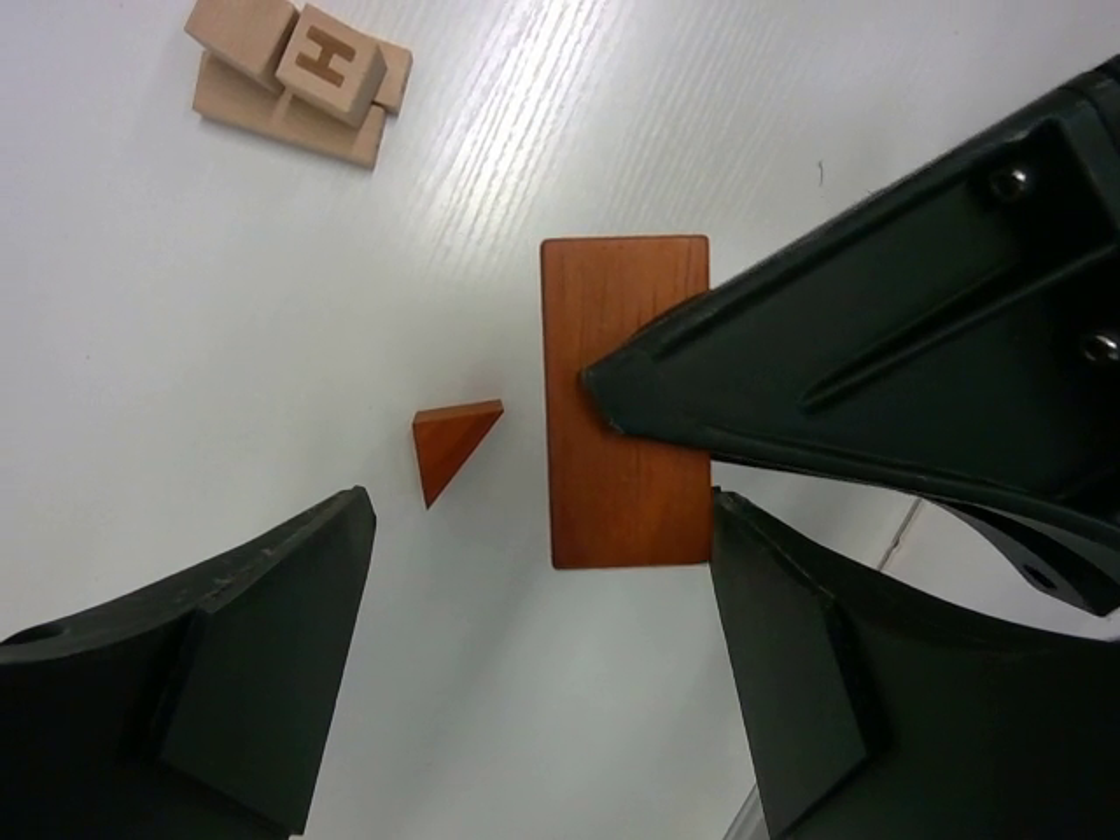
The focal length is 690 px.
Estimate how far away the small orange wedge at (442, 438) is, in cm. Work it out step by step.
Actual size ≈ 3.0 cm
Edges: (415, 417), (467, 458)
Apparent size = sqrt((467 - 415)^2 + (458 - 417)^2) = 66 px
Depth = focal length * actual size / apparent size = 690 * 3.0 / 66 = 31.4 cm
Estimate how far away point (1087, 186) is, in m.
0.099
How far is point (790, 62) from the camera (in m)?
0.325
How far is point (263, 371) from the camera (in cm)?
31.9
